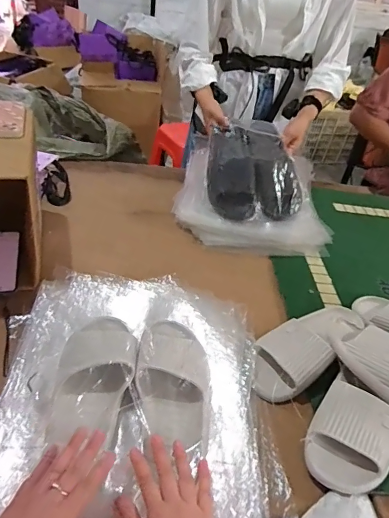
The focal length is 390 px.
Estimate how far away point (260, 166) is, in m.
0.989
